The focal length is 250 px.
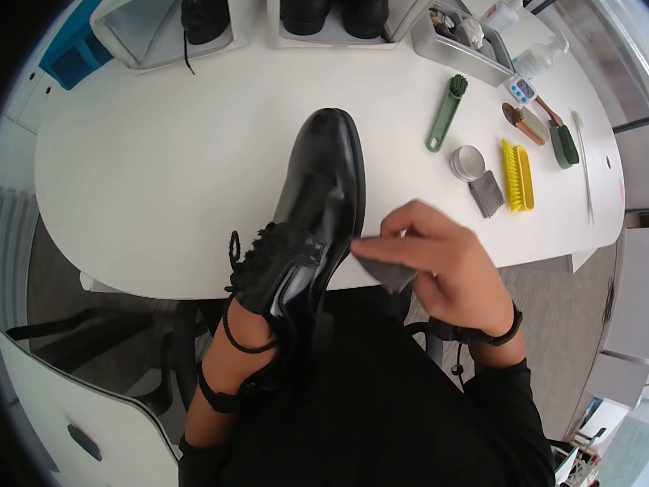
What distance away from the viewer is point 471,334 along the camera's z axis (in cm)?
22.0

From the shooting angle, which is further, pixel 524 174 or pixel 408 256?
pixel 524 174

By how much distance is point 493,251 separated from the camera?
0.349m

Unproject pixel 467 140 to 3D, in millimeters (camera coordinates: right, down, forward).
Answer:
(235, -178, 342)

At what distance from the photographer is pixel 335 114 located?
0.208m

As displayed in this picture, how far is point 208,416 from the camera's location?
9.10 inches

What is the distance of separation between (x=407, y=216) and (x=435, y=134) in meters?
0.241

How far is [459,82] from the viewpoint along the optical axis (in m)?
0.326

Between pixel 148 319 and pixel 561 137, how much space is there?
158.3cm

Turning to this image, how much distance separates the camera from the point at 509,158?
34.1cm

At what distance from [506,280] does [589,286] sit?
1.394m

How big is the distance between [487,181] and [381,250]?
29.3 centimetres

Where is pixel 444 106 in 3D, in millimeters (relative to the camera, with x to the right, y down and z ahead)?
(193, -234, 337)

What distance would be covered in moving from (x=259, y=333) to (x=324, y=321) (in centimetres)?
8.7

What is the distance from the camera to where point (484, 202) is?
343 millimetres

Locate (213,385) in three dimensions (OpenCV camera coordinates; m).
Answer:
(-0.123, 0.146, 0.213)

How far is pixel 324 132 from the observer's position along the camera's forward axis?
0.210m

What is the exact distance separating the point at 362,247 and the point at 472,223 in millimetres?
253

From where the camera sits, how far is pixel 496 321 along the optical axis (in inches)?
6.96
